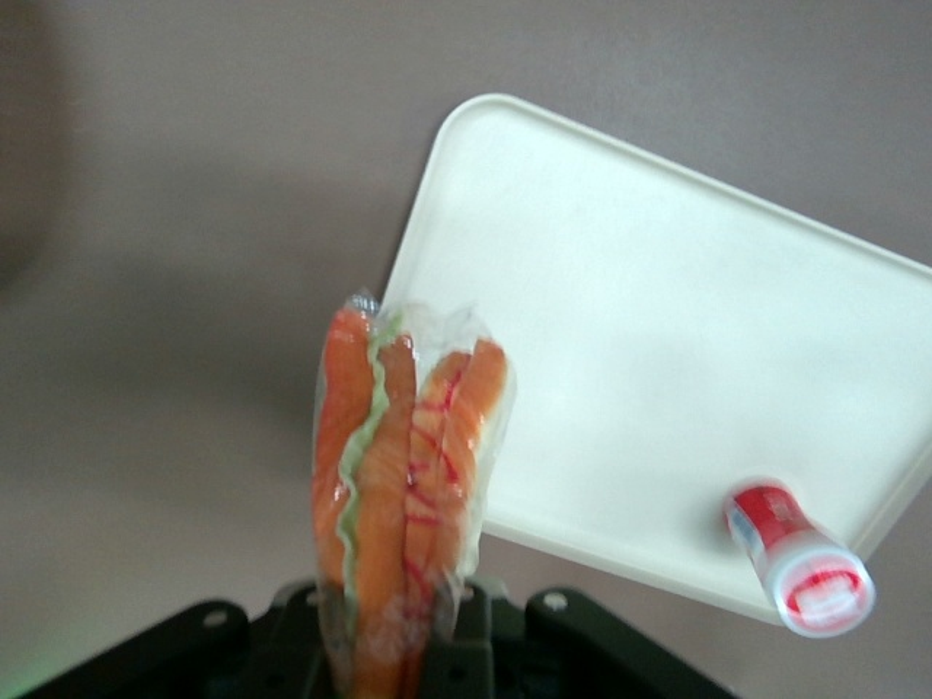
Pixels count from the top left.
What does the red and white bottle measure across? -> Approximately 4.8 centimetres
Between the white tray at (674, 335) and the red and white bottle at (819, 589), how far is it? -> Approximately 17.4 centimetres
